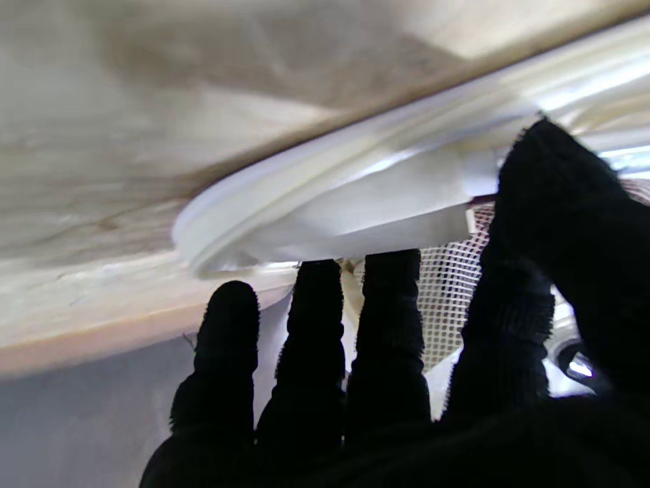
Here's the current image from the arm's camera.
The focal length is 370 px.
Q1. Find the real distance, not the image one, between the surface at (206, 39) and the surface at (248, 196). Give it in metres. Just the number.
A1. 0.046

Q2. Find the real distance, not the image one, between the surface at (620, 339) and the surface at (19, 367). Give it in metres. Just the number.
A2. 0.466

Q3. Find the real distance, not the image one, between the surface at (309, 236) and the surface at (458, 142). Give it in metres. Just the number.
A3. 0.048

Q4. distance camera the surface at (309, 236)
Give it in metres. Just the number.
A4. 0.109

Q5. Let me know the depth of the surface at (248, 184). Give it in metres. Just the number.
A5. 0.095

